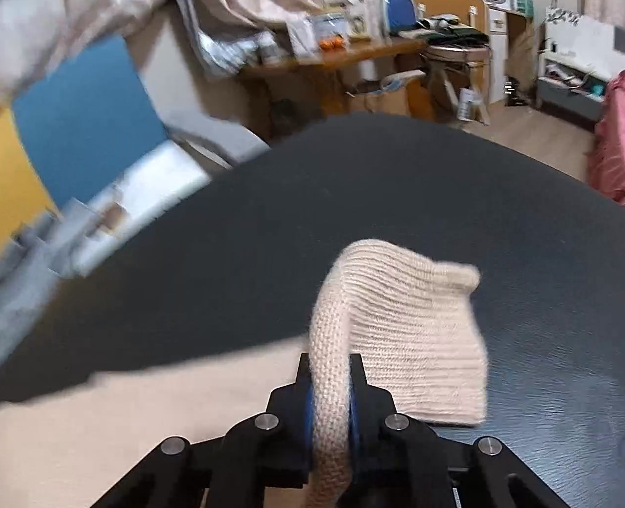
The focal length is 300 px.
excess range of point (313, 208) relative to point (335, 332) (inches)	5.7
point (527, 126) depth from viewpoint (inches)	51.1
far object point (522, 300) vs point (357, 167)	point (357, 167)
